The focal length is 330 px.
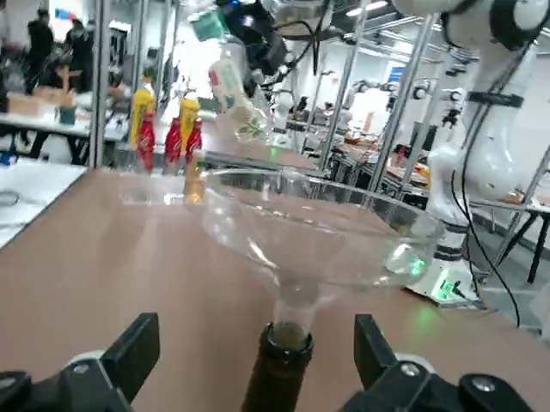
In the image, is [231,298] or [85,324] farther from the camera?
[231,298]

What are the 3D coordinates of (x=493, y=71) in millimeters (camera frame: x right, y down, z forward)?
(443, -284, 673)

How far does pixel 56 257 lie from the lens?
697 mm

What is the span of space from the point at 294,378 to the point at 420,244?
99mm

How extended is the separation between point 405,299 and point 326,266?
785 mm

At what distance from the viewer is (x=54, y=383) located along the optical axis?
9.5 cm

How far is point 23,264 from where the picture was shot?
2.142 feet

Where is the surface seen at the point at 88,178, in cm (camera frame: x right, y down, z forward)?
(-66.6, -11.6, 117.8)

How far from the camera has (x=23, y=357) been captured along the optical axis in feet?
1.526

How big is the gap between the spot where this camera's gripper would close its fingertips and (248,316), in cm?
52.4

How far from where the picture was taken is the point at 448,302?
0.837 meters

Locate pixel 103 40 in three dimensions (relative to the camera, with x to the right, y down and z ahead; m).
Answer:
(-0.572, -0.564, 1.093)

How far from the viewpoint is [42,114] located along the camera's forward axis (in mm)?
1954

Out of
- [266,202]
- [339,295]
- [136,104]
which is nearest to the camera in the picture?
[339,295]

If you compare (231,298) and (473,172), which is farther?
(473,172)

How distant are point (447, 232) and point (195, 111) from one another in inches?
33.23

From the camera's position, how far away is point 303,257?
0.483ft

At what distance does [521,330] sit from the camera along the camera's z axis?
812mm

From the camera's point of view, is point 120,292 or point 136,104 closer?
point 120,292

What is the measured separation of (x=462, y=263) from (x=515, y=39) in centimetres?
52.5

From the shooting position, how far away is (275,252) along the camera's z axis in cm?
14.8

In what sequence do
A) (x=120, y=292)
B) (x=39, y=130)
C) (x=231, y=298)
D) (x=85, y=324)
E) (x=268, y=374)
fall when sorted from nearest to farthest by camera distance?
(x=268, y=374), (x=85, y=324), (x=120, y=292), (x=231, y=298), (x=39, y=130)

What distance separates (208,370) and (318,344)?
8.34 inches

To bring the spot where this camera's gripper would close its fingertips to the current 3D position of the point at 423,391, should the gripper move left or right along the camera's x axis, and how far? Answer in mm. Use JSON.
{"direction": "right", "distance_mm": 47}

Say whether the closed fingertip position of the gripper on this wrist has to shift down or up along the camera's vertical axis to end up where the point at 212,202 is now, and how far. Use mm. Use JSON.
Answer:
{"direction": "up", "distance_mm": 55}

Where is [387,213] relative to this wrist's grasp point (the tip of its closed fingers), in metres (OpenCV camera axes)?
(0.079, -0.049, 0.058)

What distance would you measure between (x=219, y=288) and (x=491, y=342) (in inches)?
24.43
